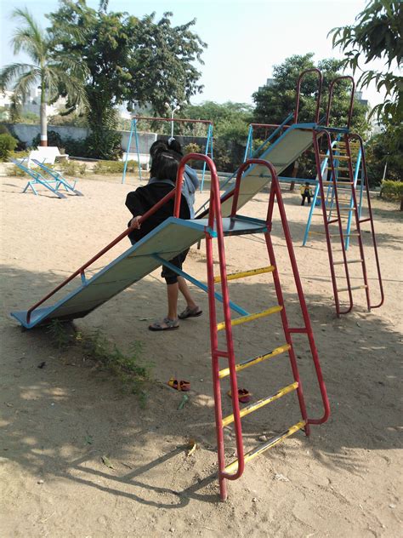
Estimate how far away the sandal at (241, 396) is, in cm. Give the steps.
Opposite edges: (228, 391), (249, 401)
Real size ≈ 15.4 cm
Size in the image = √((249 − 228)² + (401 − 391)²) = 23 px
Focal length ≈ 480 px
Distance = focal length × real size ÷ size in the image = 480 × 15.4 ÷ 23 = 321.4 cm
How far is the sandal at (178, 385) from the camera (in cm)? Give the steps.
Opposite edges: (167, 383), (190, 387)
Real size ≈ 16.0 cm
Size in the image = √((190 − 167)² + (387 − 383)²) = 23 px
Distance = focal length × real size ÷ size in the image = 480 × 16.0 ÷ 23 = 333.9 cm
